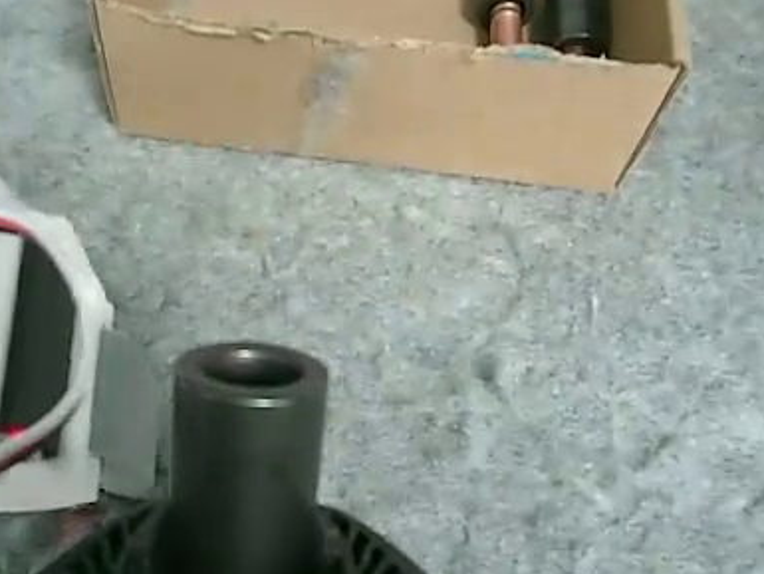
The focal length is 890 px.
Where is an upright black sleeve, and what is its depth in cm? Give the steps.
Position in the image: (243, 481)
Opposite edges: (168, 495), (315, 499)
Size in pixels = √((315 - 168)² + (499 - 495)²) = 147 px
Real size ≈ 1.7 cm
Depth = focal length · real size / size in pixels = 890 · 1.7 / 147 = 10.3 cm
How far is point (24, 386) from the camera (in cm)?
14.5
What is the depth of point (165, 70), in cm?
23.9
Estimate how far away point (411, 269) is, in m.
0.250
